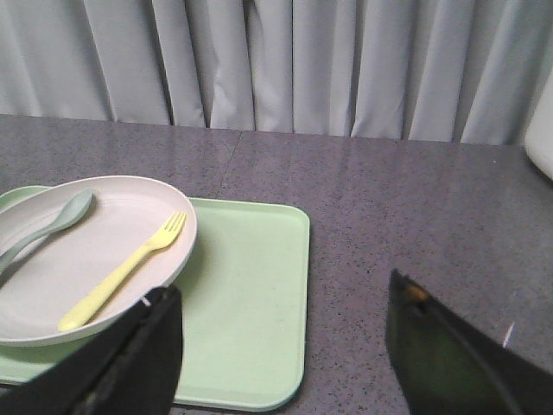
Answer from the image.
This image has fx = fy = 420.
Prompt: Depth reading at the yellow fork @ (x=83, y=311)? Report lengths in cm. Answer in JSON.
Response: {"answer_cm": 38.0}

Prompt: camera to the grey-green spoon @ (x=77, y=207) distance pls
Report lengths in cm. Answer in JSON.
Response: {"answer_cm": 51.2}

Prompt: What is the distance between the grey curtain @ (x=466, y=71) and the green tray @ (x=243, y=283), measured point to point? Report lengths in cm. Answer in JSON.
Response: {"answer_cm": 50.6}

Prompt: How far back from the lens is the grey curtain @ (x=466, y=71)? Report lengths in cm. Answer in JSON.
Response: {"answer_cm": 67.5}

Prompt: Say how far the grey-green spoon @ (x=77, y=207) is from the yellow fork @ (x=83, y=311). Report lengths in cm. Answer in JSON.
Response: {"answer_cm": 17.2}

